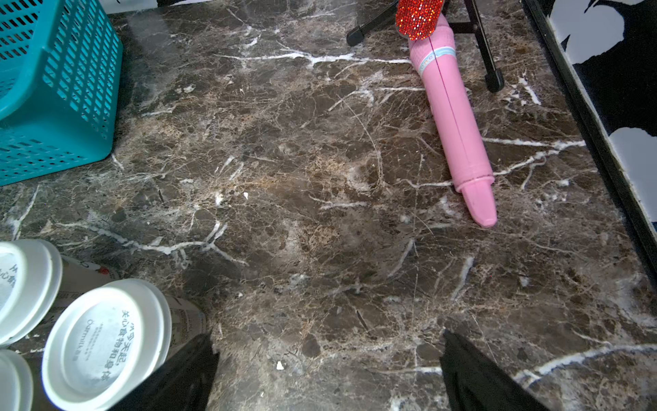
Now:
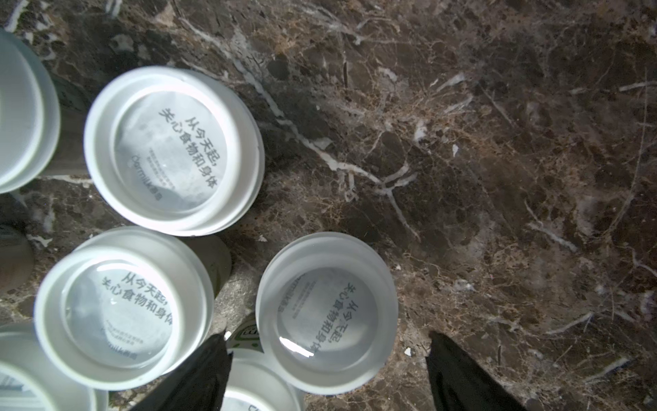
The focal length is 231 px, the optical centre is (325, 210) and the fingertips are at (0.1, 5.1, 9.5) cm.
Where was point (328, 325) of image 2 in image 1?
[115, 352]
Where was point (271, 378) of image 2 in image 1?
out of view
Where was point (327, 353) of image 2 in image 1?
[115, 374]
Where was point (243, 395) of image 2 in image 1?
out of view
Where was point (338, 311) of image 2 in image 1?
[123, 337]
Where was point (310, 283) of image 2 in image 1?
[98, 327]
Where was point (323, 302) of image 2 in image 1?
[110, 335]
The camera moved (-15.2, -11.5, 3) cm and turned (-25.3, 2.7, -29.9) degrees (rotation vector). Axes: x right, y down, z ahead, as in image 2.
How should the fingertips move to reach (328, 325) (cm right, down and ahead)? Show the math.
In image 1: (115, 352)
Lens distortion: small
Corrected for the turn = (115, 352) rotated by (25.3, -2.7, 29.9) degrees = (90, 125)
Shift in x = 90 - 328 = -238 px
Pixels from centre = 90 - 325 = -235 px
Depth = (focal length * move right - pixels from centre * move ahead) / shift = (231 * (-15.2) - (-235) * 3) / (-238) = (-3511.2 - (-705)) / (-238) = -2806.2 / (-238) = 11.8 cm
Right of the camera: about 0.2 cm
Down from the camera: about 5.5 cm
Offset = (right, down, depth) - fingertips = (0.2, 5.5, 11.8) - (0.1, 5.1, 9.5) = (0.1, 0.4, 2.3) cm
Between the fingers? no
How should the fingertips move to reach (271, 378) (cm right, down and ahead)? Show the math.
In image 1: out of view, so can't triangulate
Estimated depth: about 11.6 cm
Right of the camera: about -2.7 cm
Down from the camera: about 7.9 cm
Offset = (right, down, depth) - fingertips = (-2.7, 7.9, 11.6) - (0.1, 5.1, 9.5) = (-2.8, 2.8, 2.1) cm
Between the fingers? no
